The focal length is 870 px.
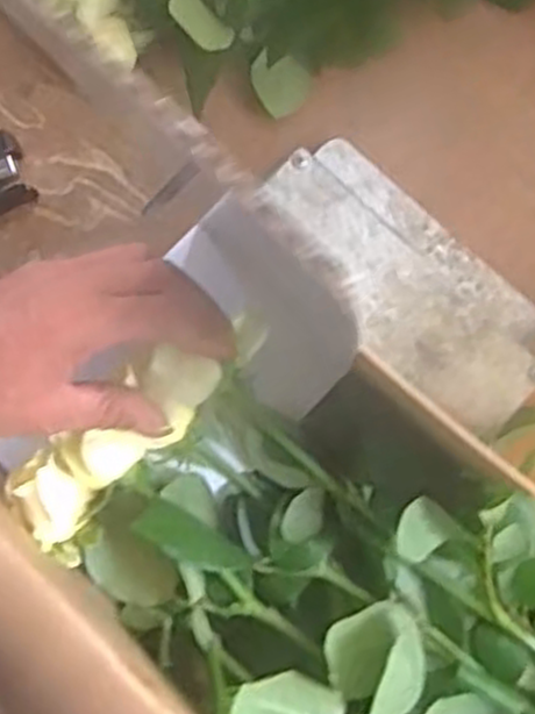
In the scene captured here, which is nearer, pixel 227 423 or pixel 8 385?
pixel 8 385

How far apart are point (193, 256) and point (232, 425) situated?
9.8cm

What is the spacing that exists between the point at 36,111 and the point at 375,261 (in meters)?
0.261

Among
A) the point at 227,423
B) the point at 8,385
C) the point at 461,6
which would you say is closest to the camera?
the point at 8,385

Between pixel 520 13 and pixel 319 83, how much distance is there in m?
0.155

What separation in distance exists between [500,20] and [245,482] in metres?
0.358

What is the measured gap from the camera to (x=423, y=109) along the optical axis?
1.906 feet

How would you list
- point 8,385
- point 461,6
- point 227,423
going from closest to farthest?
point 8,385 → point 227,423 → point 461,6

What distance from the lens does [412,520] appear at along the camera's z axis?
1.459 ft

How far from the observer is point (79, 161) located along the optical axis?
60.7 cm

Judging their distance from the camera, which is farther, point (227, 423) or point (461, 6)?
point (461, 6)

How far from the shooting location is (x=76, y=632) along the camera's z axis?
0.429 meters

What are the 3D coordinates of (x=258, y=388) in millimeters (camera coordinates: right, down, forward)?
(-4, 15, 498)

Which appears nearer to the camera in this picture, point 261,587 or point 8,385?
point 8,385

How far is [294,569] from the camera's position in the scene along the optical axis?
0.480m

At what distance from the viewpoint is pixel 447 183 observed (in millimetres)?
581

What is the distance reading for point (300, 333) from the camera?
500mm

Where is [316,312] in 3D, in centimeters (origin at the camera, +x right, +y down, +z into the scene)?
(2.9, -2.7, 50.0)

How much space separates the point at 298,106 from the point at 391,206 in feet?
0.314

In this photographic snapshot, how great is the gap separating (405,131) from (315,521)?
268 mm

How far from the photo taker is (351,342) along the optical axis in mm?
498

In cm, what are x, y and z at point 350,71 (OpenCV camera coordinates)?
(5.8, -19.9, 58.4)

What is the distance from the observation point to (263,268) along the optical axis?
50.5 centimetres
